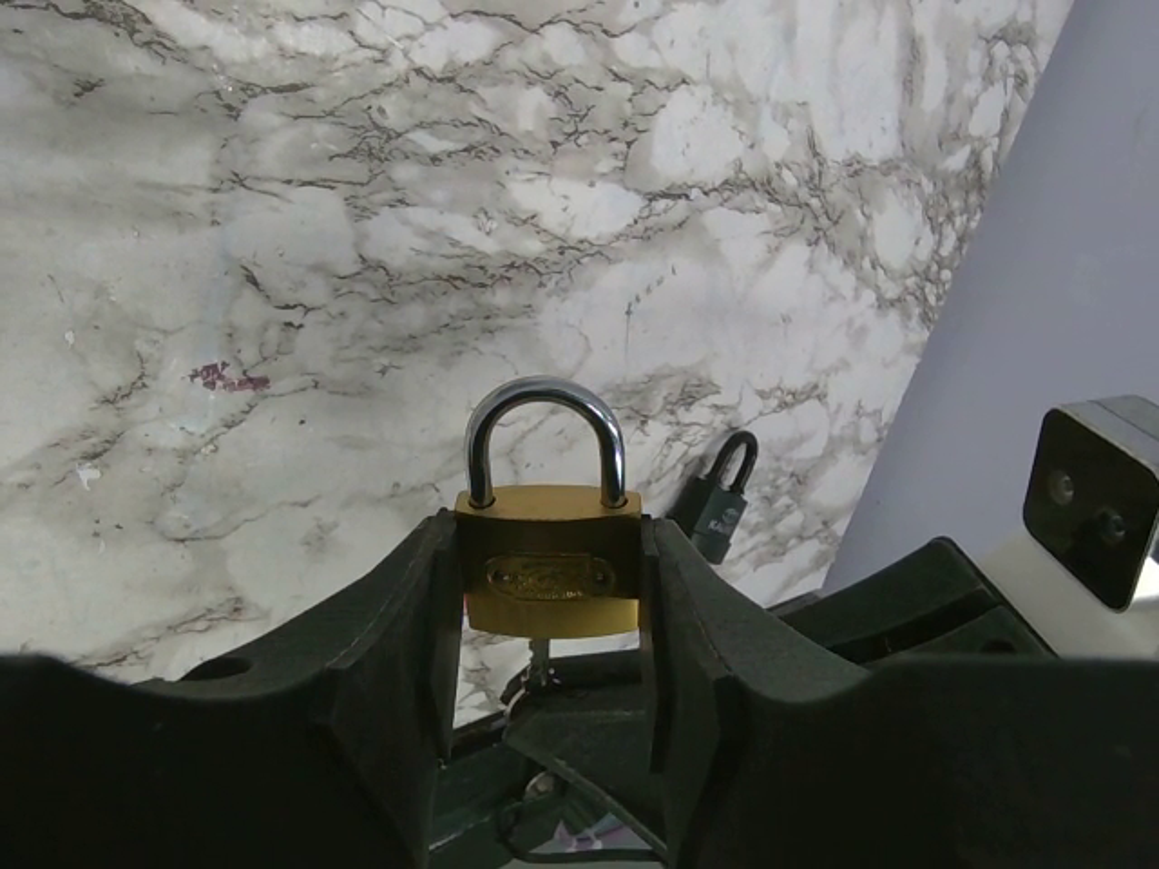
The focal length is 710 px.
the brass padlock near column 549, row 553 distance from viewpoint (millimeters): 138
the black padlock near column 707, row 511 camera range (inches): 17.6
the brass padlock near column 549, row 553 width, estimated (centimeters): 3.6
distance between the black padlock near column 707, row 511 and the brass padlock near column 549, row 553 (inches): 12.6
